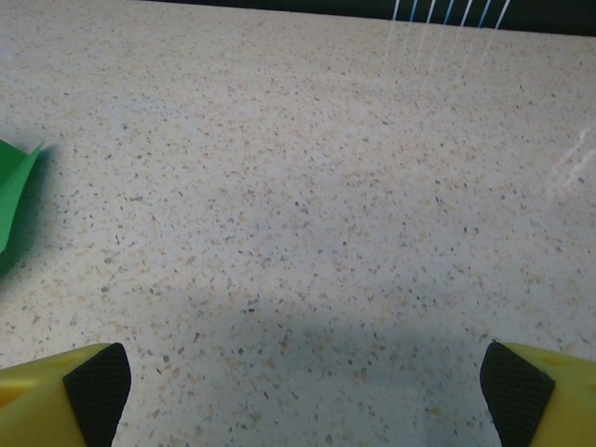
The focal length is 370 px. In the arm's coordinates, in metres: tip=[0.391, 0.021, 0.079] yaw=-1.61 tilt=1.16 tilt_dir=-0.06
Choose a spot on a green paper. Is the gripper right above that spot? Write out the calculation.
Green paper: at (17, 163)
Where the gripper would land: (296, 424)
Gap right in the image ≈ -0.178 m
Gap up in the image ≈ 0.144 m
Image right, in the arm's axes = (cos(yaw), sin(yaw)) = (cos(-1.61), sin(-1.61)) = (-0.039, -0.999)
Image up, in the arm's axes = (-sin(yaw), cos(yaw)) = (0.999, -0.039)
Move = gap right × image right + gap up × image up = -0.178 × (-0.039, -0.999) + 0.144 × (0.999, -0.039) = (0.151, 0.172) m
New position = tip + move = (0.391, 0.021) + (0.151, 0.172) = (0.542, 0.193) m
Distance to move = √(0.151² + 0.172²) = 0.229 m
Lined up (within 0.02 m)? 0.229 ≥ 0.02, so no
